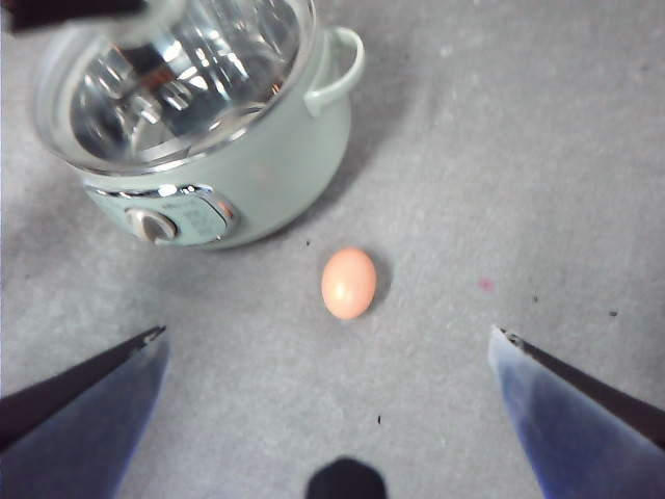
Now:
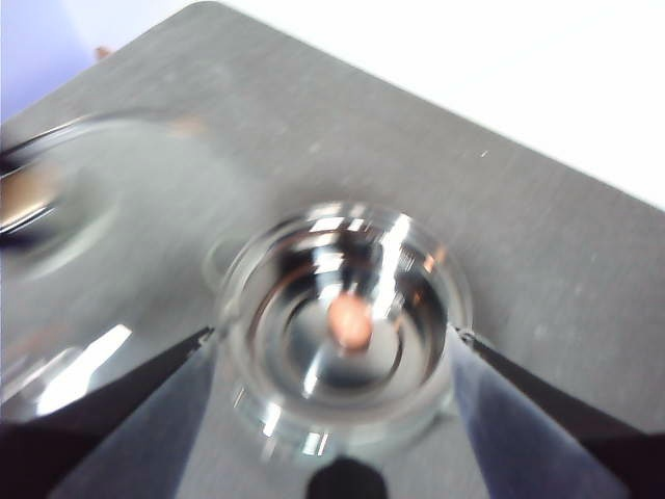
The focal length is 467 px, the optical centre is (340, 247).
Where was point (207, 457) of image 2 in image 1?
[121, 301]
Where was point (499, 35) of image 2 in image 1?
out of view
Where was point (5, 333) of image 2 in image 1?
out of view
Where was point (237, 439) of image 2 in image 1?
[147, 274]
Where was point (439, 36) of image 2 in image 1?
out of view
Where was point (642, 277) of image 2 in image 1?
out of view
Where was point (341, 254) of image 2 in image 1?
[178, 37]
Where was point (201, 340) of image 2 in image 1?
on the gripper
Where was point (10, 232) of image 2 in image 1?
out of view
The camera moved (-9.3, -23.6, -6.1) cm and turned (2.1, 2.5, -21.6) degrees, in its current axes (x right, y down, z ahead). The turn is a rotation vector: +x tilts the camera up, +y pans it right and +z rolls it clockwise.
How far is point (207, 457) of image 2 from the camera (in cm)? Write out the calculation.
In image 1: (121, 301)
Lens distortion: small
With the camera's turn undone = (121, 301) rotated by (-2.1, -2.5, 21.6) degrees = (88, 229)
Disparity in y = 229 − 457 = -228 px
Pixels from centre = 229 − 247 = -18 px
Depth = (focal length × move down − pixels from centre × move ahead) / disparity = (467 × (-23.6) − (-18) × (-6.1)) / (-228) = (-11021.2 − 109.8) / (-228) = -11131 / (-228) = 48.8 cm
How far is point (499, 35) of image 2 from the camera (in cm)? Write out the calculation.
In image 1: out of view, so can't triangulate
Depth by eye ≈ 61.8 cm
